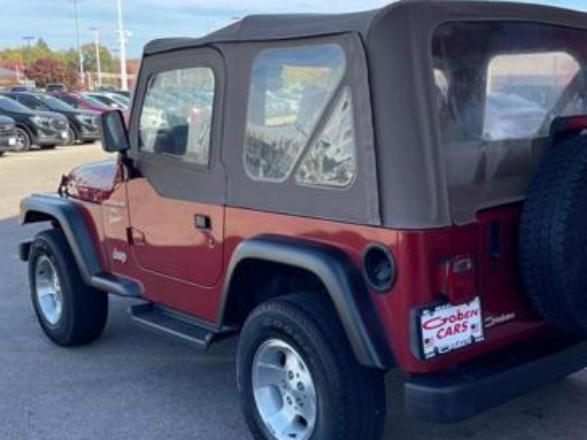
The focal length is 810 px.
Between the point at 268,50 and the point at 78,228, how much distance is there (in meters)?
2.12

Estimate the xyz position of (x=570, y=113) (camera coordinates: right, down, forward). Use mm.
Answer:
(1332, -514, 3822)

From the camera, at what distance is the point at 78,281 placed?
5.35 m

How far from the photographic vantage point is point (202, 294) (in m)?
4.20

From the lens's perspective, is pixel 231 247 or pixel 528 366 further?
pixel 231 247

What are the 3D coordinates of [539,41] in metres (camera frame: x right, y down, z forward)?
(1.13, -0.82, 3.67)

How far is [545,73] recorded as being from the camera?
3.72 meters

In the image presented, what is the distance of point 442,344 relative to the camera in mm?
3053

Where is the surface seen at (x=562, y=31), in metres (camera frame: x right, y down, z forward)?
(1.28, -0.90, 3.79)

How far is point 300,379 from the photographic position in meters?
3.53

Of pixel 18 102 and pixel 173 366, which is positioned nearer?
pixel 173 366

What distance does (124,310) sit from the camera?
6.49 meters

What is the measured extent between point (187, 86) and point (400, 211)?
167cm

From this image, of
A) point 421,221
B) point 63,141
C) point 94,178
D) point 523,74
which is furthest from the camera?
point 63,141

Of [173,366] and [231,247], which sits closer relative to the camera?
[231,247]

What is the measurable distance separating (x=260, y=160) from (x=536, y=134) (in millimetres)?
1261

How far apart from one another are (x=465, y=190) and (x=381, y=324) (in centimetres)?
65

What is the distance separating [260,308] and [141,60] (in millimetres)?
1839

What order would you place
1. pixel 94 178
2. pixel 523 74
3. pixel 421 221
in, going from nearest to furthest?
pixel 421 221 → pixel 523 74 → pixel 94 178

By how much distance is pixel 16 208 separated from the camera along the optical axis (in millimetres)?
12308

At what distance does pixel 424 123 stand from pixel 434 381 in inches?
39.3

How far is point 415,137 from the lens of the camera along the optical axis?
306 cm

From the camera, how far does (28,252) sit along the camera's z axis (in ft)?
19.2
